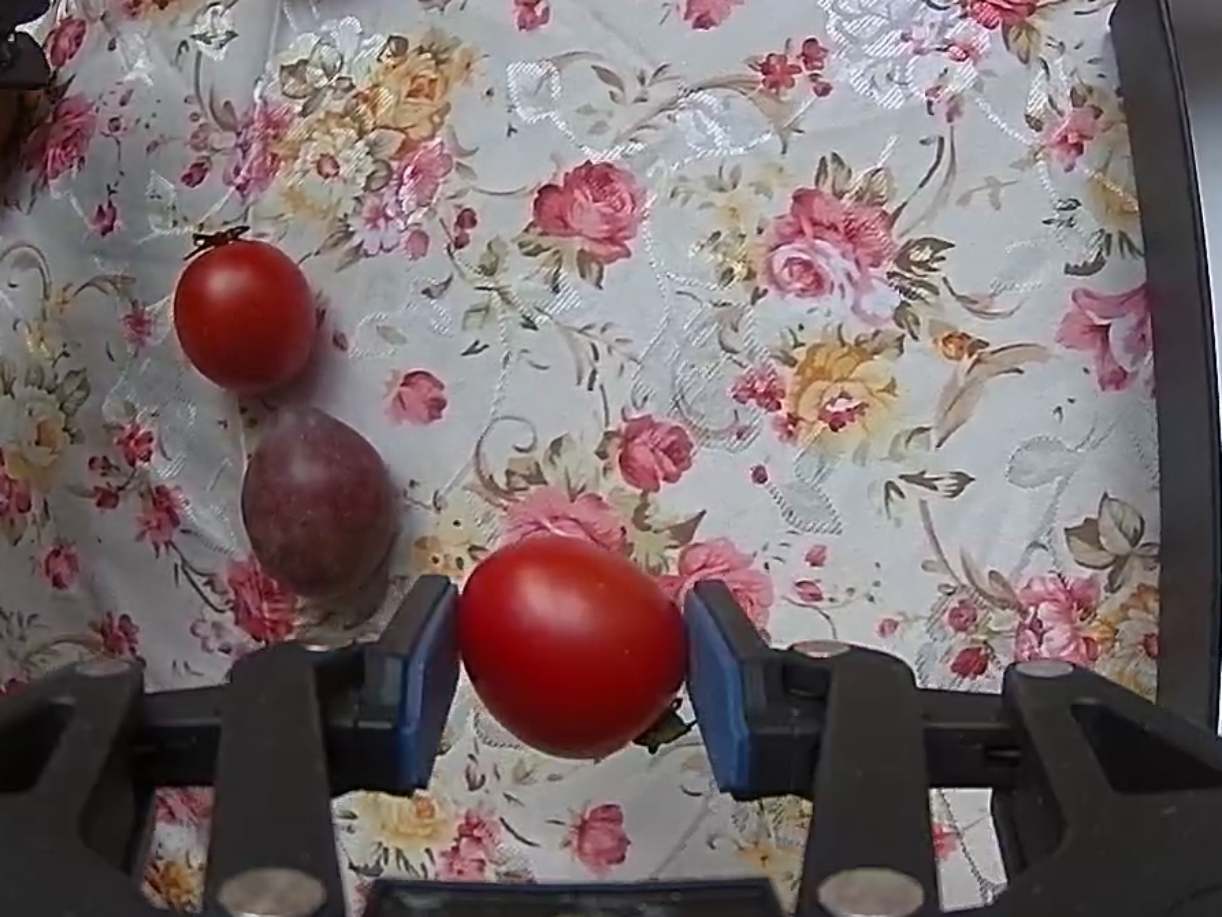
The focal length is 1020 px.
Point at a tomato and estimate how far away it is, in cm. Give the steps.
Pixel: (242, 312)
Endpoints: (245, 240), (245, 392)
Apparent span = 392 - 240 = 152 px
Actual span ≈ 3.5 cm
Depth = focal length * actual span / apparent span = 1020 * 3.5 / 152 = 23.5 cm
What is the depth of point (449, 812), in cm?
22.2
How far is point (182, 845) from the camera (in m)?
0.234
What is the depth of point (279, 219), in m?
0.250
